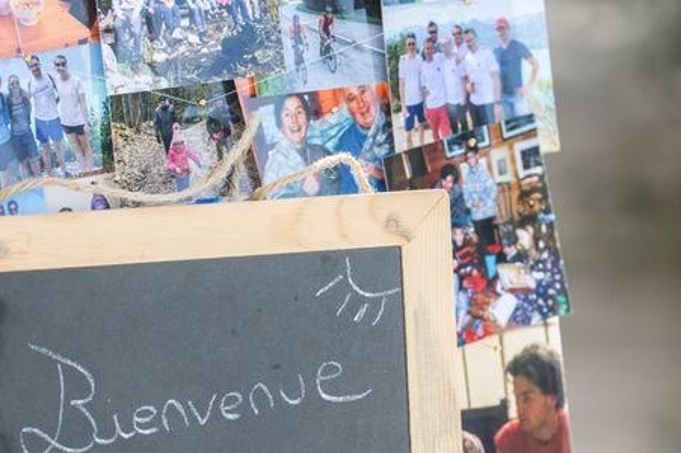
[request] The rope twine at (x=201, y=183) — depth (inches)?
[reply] 33.5
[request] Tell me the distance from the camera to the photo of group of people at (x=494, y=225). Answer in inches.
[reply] 36.9
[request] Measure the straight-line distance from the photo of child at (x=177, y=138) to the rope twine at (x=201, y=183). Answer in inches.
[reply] 2.0
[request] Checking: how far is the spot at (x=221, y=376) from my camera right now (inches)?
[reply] 33.0
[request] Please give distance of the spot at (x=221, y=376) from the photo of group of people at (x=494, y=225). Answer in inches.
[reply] 7.6
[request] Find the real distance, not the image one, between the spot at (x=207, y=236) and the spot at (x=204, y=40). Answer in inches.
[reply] 4.6
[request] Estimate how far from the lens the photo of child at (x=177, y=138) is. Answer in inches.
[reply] 35.0
